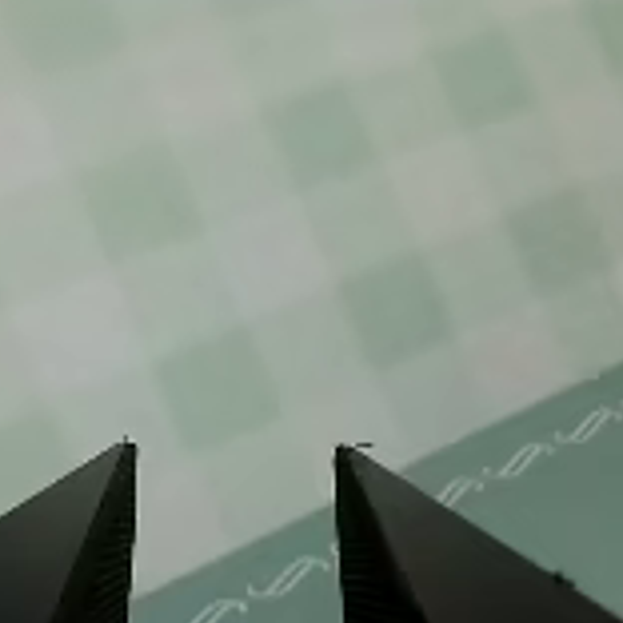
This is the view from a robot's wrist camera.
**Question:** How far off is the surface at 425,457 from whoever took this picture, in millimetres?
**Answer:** about 370 mm

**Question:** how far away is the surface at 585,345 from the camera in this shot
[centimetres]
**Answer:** about 40 cm

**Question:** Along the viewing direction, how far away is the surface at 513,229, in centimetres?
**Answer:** about 40 cm

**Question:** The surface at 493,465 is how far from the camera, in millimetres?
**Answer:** about 379 mm

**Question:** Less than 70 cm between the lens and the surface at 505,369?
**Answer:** yes

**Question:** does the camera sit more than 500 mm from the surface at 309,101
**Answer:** no

